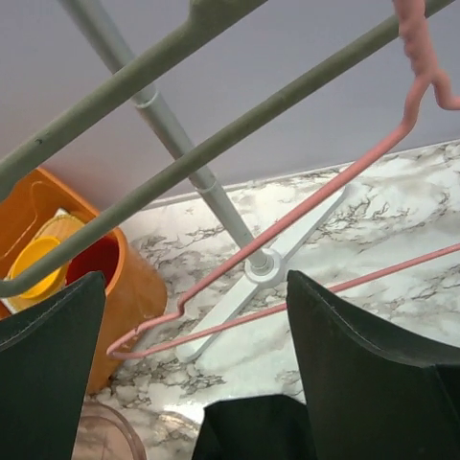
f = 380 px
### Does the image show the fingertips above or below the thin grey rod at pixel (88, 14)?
The fingertips appear below the thin grey rod at pixel (88, 14) in the image.

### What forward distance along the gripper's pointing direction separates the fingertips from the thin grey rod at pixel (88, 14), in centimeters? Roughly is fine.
Looks like 16 cm.

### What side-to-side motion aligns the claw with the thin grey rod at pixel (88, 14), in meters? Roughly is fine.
It's 0.06 m left.

